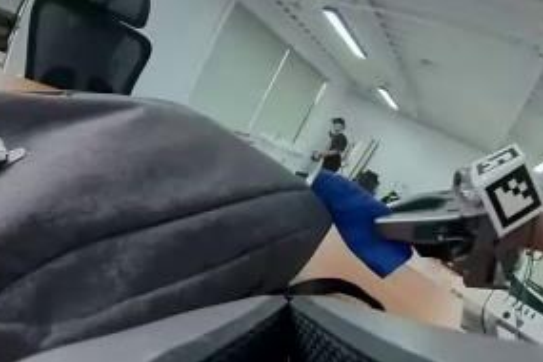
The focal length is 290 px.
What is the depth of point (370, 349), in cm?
6.4
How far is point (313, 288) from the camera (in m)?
0.366
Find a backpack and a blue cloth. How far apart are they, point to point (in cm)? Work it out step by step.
Backpack: at (134, 212), depth ~ 16.3 cm
Blue cloth: at (353, 210), depth ~ 34.7 cm
Gap across the image ~ 18.1 cm
Depth gap = 34.7 - 16.3 = 18.4 cm
Total distance = sqrt(gap across the image**2 + depth gap**2) = sqrt(18.1**2 + 18.4**2) = 25.8 cm
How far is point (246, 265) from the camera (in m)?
0.203
